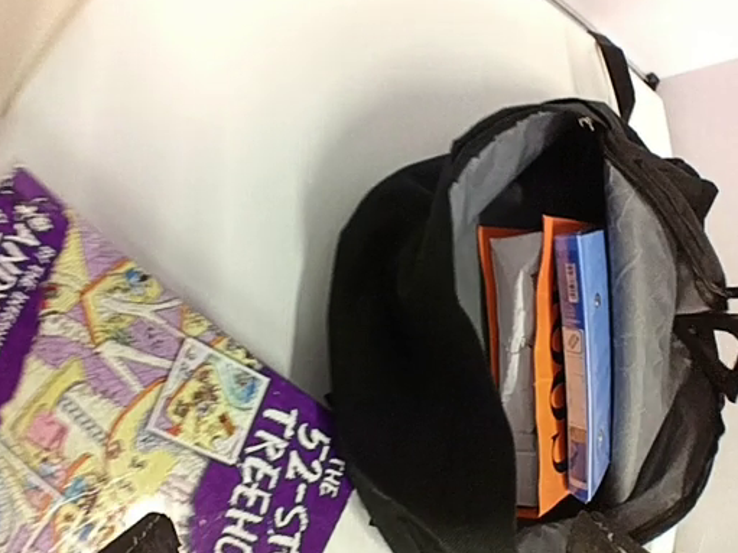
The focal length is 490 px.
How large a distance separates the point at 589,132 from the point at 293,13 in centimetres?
18.6

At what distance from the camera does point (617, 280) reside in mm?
269

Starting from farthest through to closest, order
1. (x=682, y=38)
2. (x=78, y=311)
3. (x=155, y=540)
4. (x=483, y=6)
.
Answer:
1. (x=682, y=38)
2. (x=483, y=6)
3. (x=78, y=311)
4. (x=155, y=540)

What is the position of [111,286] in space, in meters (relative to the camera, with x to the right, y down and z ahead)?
(-0.094, 0.003, 0.163)

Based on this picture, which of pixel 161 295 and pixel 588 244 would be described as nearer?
pixel 161 295

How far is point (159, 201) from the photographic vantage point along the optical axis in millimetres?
196

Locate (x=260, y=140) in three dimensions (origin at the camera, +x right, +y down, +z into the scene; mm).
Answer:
(-52, -65, 227)

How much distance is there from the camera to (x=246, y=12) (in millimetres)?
226

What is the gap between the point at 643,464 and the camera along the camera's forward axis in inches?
11.53

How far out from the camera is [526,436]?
25.7 cm

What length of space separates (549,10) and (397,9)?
0.226 m

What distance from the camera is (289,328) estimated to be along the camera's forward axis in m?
0.228

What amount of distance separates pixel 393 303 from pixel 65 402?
13.6cm

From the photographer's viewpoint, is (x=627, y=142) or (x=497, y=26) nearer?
(x=627, y=142)

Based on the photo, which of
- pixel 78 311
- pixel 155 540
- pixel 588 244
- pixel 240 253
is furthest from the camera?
pixel 588 244

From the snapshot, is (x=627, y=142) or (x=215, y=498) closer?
(x=215, y=498)

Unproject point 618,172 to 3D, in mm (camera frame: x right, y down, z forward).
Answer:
(147, -62, 260)

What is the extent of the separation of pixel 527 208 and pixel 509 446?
0.571 ft

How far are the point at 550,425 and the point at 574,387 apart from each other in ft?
0.084

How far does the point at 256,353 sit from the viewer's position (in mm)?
216

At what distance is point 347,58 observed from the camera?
0.864ft

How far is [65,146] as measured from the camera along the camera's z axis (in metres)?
0.171

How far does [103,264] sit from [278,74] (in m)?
0.133
